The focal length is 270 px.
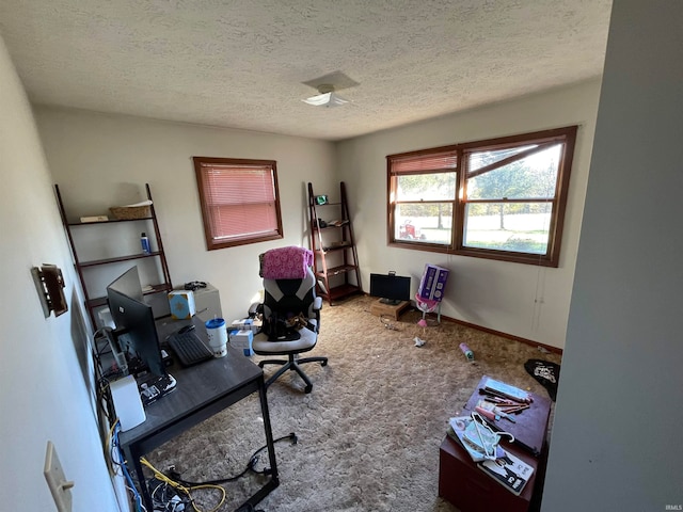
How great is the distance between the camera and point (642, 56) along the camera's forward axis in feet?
2.06

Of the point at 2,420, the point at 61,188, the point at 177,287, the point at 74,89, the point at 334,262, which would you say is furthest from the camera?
the point at 334,262

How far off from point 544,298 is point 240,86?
10.9 ft

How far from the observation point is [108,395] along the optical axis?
1221 mm

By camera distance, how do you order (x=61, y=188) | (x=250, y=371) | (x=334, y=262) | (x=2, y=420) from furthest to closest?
(x=334, y=262), (x=61, y=188), (x=250, y=371), (x=2, y=420)

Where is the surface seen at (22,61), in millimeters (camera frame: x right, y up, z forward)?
(-1766, 1079, 1516)

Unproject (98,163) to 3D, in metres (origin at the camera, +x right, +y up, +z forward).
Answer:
(-2.17, 0.83, 2.45)

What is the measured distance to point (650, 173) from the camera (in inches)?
25.7

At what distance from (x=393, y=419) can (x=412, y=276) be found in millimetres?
2052

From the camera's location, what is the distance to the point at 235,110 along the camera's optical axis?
2.55m

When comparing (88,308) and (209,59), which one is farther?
(88,308)

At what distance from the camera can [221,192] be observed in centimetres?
324

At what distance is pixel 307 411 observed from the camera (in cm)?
213

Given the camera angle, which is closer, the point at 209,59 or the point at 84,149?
the point at 209,59

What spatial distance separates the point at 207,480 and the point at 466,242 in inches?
124

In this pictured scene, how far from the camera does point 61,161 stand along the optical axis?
229cm

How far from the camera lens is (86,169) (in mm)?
2395

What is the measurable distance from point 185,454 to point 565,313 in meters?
3.38

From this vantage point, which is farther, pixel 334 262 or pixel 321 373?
pixel 334 262

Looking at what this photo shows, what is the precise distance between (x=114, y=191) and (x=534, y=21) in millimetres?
3366

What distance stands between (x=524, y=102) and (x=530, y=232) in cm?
122

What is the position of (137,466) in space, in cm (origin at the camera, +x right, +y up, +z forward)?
(-83, -85, 111)

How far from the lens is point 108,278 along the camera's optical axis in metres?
2.58
